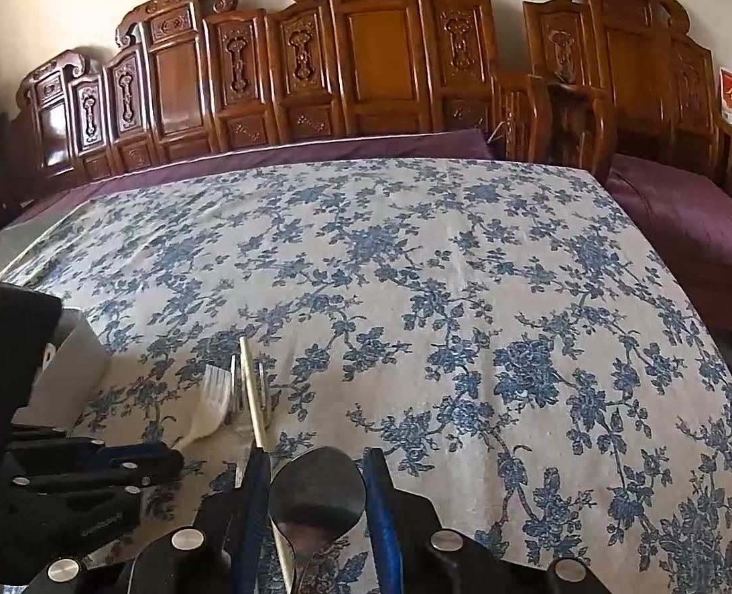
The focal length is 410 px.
What's the straight distance from the white fork near x=210, y=405 over to the point at x=90, y=115 (centimetres)? Roughly 169.0 cm.
Using depth, how far is the chopstick near x=254, y=392 from the tablecloth near x=453, y=311 (centimetres)? Roughly 16.6 cm.
Where along the depth axis is the chopstick near x=254, y=392, counting from the camera (centimetres)? Roughly 24.4 cm.
